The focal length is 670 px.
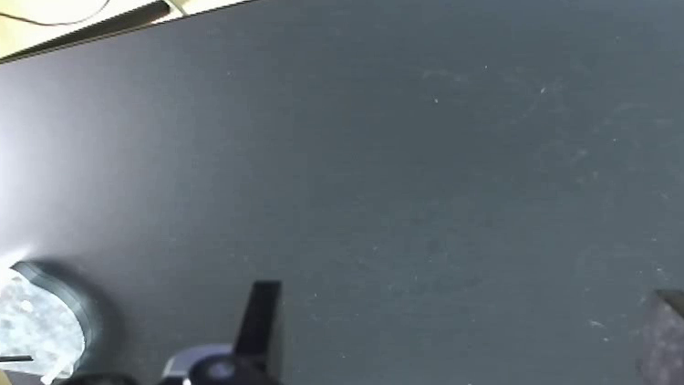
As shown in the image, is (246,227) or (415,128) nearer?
(415,128)

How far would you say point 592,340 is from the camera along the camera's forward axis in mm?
728

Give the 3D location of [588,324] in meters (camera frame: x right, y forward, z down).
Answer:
(0.268, 0.720, 0.144)

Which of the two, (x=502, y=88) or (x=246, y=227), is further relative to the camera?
(x=246, y=227)

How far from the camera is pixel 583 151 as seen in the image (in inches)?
25.28

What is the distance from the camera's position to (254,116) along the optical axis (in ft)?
2.363

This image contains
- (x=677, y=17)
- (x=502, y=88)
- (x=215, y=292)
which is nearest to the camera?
(x=677, y=17)

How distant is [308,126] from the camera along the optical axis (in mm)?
707

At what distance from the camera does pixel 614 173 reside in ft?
2.107

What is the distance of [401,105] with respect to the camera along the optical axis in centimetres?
67.0

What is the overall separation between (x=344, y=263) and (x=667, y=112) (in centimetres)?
36.6

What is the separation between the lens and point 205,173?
2.522 ft

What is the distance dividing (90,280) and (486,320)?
0.522 metres

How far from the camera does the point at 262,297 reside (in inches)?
5.69

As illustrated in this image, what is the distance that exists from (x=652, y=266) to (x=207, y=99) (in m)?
0.493

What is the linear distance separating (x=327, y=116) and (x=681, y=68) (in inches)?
12.92

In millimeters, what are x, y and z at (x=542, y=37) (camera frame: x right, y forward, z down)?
(178, 609, -137)

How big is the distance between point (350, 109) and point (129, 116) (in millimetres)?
259

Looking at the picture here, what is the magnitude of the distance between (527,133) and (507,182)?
2.16 inches

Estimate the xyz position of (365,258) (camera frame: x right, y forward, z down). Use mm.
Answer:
(26, 761, 76)

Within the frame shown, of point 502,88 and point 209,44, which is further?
point 209,44

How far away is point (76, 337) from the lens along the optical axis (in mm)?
918

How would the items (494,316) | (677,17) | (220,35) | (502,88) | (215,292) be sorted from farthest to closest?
(215,292), (494,316), (220,35), (502,88), (677,17)
